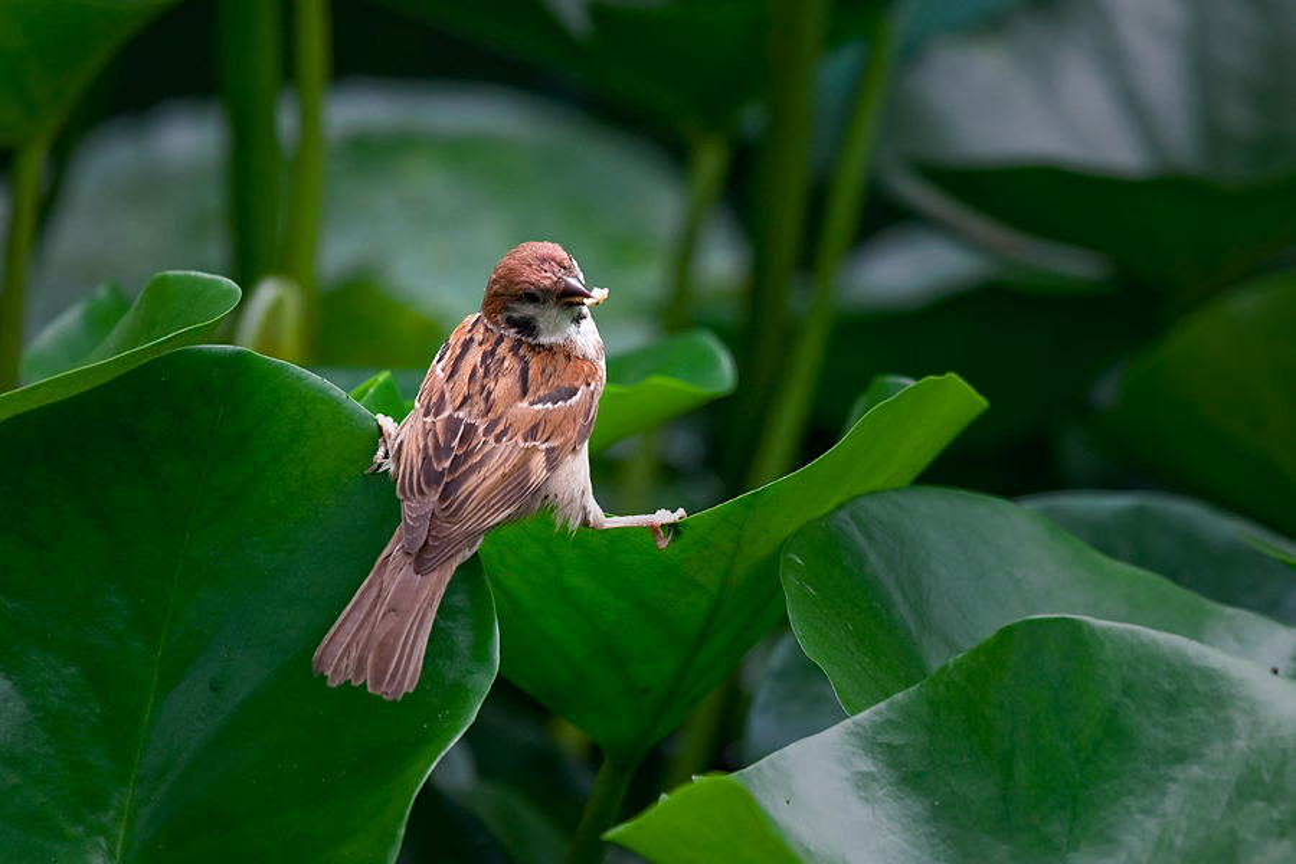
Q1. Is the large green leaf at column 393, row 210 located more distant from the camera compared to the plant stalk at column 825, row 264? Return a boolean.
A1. True

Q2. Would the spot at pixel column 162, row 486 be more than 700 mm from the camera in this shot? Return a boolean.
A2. False

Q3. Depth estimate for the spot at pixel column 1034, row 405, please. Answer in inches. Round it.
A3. I'd say 32 in.

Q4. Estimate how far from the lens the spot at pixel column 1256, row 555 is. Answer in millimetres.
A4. Depth: 540 mm.

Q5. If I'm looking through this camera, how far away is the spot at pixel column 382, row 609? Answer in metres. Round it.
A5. 0.41 m or so.

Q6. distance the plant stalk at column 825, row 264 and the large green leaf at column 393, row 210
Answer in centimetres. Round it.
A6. About 29 cm apart.

